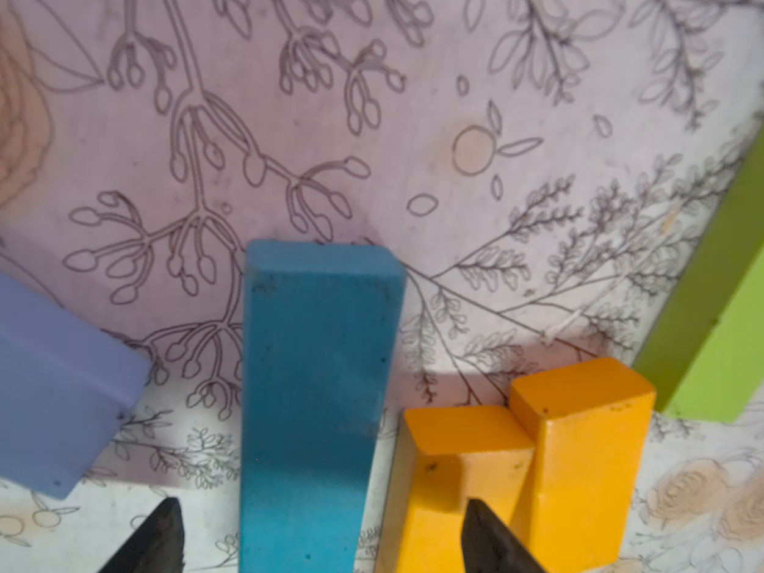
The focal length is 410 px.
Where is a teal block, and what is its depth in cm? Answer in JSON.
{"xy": [312, 398], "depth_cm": 8.1}
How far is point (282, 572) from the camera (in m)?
0.099
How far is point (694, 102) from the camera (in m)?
0.082
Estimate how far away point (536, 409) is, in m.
0.094
